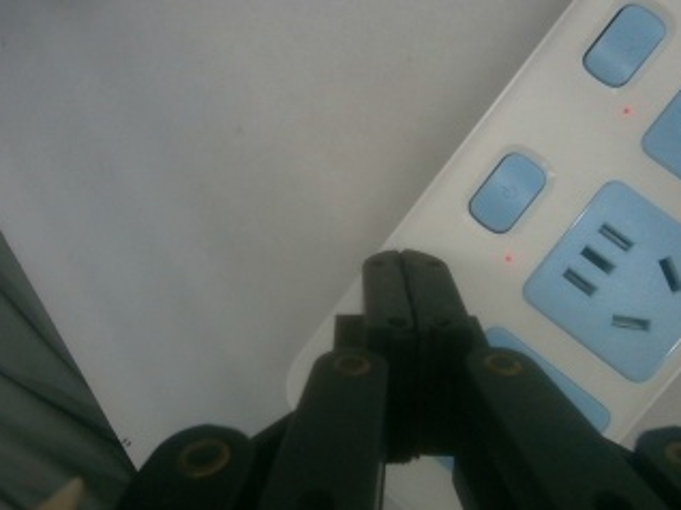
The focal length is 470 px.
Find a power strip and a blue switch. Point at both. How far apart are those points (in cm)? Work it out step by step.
Power strip: pixel (611, 211), depth ≈ 10.4 cm
Blue switch: pixel (626, 43), depth ≈ 10.4 cm
Difference in the image plane ≈ 3.8 cm
Depth difference = 10.4 - 10.4 = 0.0 cm
Distance = √(difference in the image plane² + depth difference²) = √(3.8² + 0.0²) = 3.8 cm
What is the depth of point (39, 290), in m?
0.15
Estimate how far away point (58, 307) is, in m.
0.15
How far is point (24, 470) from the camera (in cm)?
20.1
